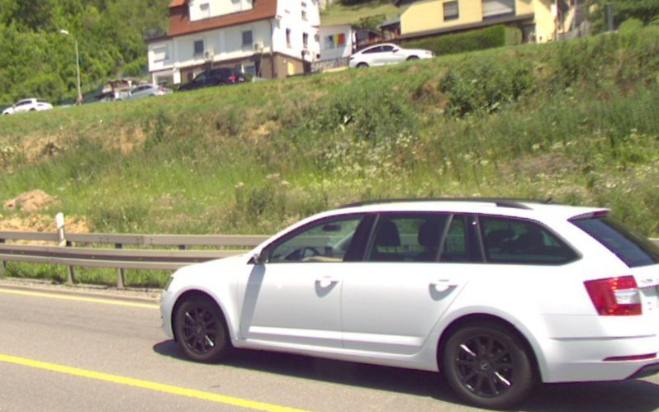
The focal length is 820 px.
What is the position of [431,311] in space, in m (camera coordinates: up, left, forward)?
(-0.75, -0.72, 6.28)

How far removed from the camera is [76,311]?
35.5 ft

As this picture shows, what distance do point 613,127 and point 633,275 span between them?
21978 millimetres

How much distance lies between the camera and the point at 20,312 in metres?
10.8

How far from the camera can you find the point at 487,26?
5847 cm

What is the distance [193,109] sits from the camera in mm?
42761

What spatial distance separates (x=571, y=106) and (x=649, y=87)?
2478mm

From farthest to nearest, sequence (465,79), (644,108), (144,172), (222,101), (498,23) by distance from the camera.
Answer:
(498,23)
(222,101)
(144,172)
(465,79)
(644,108)

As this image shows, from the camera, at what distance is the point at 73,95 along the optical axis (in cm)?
7597

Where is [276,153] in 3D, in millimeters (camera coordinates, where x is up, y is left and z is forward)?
(2133, 2272, 34162)

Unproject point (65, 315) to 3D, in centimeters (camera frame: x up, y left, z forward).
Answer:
(-143, 350, 1057)

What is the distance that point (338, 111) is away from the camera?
35822 millimetres

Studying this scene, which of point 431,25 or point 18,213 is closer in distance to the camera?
point 18,213

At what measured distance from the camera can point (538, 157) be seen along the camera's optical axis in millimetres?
26957

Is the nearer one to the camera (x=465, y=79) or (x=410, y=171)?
(x=410, y=171)

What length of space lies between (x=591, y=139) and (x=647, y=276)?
21034 mm

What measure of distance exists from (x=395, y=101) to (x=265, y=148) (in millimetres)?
5465

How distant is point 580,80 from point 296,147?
10.5 meters

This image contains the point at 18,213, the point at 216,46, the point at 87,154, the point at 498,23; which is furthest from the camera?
the point at 216,46

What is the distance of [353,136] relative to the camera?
112 ft

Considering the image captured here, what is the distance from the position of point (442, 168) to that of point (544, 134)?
3.36m

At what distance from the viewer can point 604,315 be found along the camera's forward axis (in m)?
5.68

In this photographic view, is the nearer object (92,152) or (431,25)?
(92,152)
